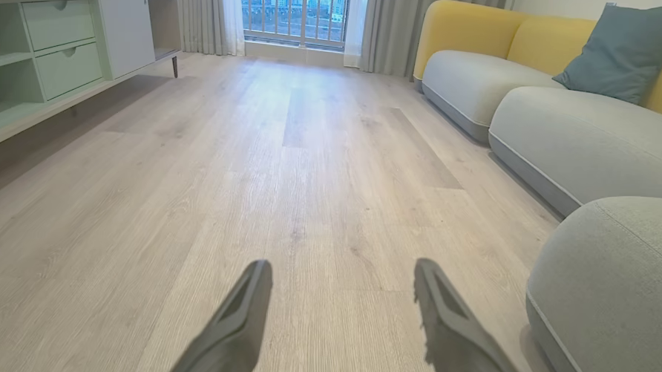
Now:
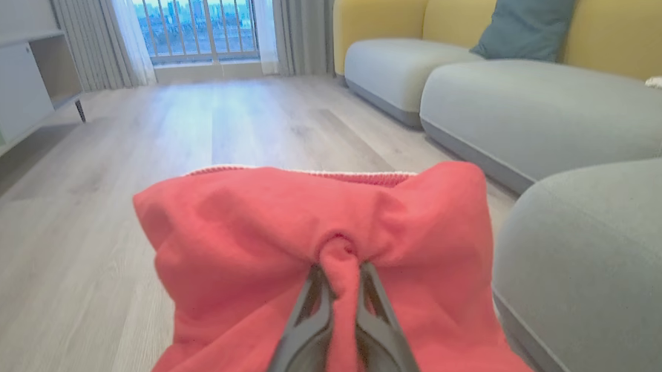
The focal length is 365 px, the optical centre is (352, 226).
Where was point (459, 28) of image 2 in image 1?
[546, 55]
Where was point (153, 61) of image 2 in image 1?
[246, 35]
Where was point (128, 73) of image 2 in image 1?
[221, 41]
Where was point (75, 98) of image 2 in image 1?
[173, 54]
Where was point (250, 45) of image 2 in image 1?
[337, 37]
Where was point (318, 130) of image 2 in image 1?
[386, 126]
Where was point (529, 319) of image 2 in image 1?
[556, 325]
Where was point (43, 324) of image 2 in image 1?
[122, 234]
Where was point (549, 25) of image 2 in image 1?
[639, 67]
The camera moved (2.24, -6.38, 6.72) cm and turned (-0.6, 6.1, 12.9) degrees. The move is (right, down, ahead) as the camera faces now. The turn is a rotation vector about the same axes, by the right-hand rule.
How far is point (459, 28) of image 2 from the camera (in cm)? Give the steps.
In image 1: (546, 55)
Lens distortion: small
Without the rotation = (546, 55) rotated by (0.6, -6.1, -12.9) degrees = (459, 24)
Parallax in y = 24 − 28 = -4 px, too small to triangulate
Depth by eye ≈ 228.3 cm
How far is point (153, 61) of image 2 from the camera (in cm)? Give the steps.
In image 1: (246, 35)
Lens distortion: small
Without the rotation = (246, 35) rotated by (0.6, -6.1, -12.9) degrees = (159, 56)
Parallax in x = 159 − 153 = 6 px, too small to triangulate
Depth by eye ≈ 321.9 cm
